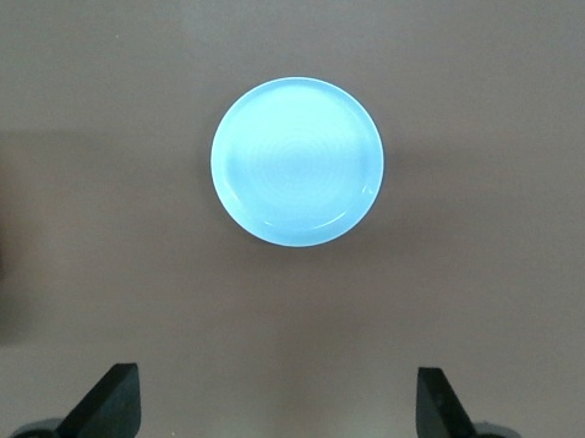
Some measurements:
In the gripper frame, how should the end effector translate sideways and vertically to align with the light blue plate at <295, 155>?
left 0.006 metres, then up 0.073 metres
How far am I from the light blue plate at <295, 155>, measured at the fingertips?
roughly 0.372 metres
